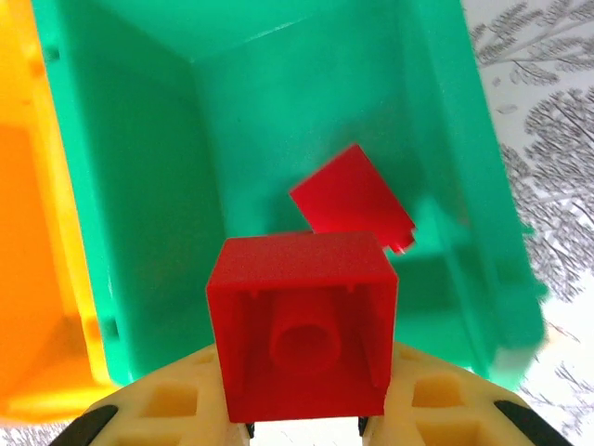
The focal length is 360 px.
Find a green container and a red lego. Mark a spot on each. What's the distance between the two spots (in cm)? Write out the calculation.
Green container: pixel (199, 107), depth ≈ 18.2 cm
Red lego: pixel (302, 304), depth ≈ 7.3 cm
Difference in the image plane ≈ 9.0 cm
Depth difference = 18.2 − 7.3 = 10.9 cm
Distance = √(difference in the image plane² + depth difference²) = √(9.0² + 10.9²) = 14.1 cm
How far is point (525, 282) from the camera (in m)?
0.082
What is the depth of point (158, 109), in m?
0.151
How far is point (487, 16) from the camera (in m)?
0.146
